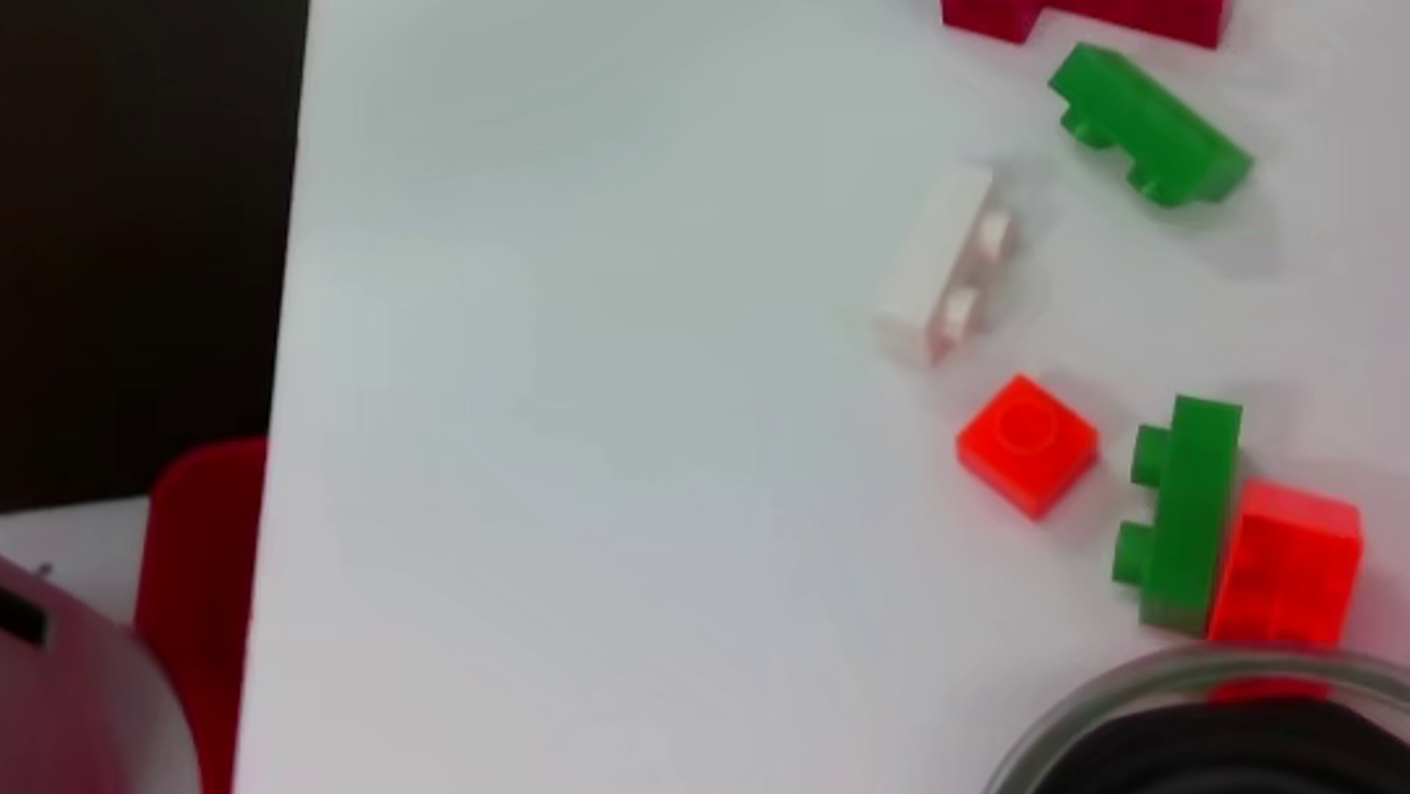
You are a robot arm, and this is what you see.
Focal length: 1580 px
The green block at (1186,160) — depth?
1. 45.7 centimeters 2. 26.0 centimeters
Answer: 2. 26.0 centimeters
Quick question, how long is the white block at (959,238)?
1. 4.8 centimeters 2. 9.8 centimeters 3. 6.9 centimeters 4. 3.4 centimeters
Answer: 4. 3.4 centimeters
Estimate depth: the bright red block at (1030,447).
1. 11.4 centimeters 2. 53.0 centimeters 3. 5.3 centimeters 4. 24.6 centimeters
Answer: 4. 24.6 centimeters
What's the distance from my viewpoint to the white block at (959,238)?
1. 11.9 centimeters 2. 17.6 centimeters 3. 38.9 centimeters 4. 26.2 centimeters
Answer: 4. 26.2 centimeters
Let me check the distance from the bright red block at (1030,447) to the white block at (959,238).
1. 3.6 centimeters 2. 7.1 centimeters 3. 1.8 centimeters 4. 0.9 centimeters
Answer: 1. 3.6 centimeters
